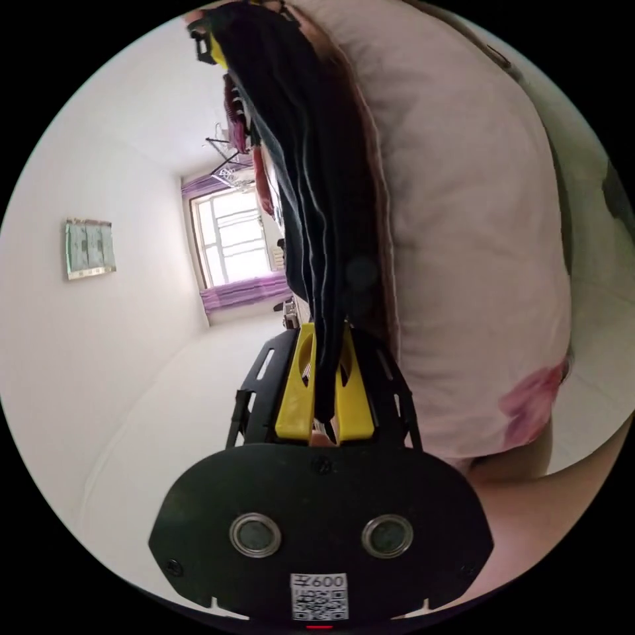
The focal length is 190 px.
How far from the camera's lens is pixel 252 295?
5.310m

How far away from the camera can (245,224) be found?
4.721 meters

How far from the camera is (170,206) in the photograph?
10.720 ft

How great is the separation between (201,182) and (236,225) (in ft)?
5.645

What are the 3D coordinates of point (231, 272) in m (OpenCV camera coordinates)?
(-2.723, -1.577, 5.162)

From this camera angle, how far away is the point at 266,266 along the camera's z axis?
5.330 m

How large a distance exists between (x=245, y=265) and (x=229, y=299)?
1.146 metres

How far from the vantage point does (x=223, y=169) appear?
8.652 feet

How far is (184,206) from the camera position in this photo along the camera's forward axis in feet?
12.522

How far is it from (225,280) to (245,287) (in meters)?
0.754

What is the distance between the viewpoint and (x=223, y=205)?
170.30 inches

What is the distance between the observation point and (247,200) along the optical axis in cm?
442.3

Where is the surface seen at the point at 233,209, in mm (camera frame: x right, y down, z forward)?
(-2538, -3333, 4453)

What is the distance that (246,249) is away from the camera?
5014 mm

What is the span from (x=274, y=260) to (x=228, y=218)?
189.9 centimetres

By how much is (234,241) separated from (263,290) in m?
1.728

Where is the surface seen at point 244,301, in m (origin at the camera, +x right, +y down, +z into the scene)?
(-2.332, -0.695, 5.334)
